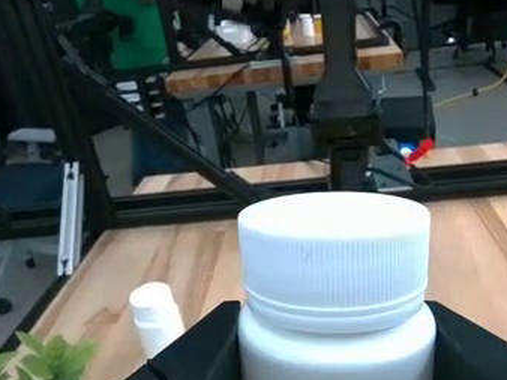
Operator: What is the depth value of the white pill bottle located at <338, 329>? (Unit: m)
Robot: 0.077 meters.
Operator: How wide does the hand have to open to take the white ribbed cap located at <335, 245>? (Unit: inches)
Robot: 1.2 inches.
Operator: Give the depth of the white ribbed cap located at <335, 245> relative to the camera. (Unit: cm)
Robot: 7.4 centimeters.
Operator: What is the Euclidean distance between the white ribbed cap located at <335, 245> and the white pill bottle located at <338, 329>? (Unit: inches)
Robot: 0.5 inches.
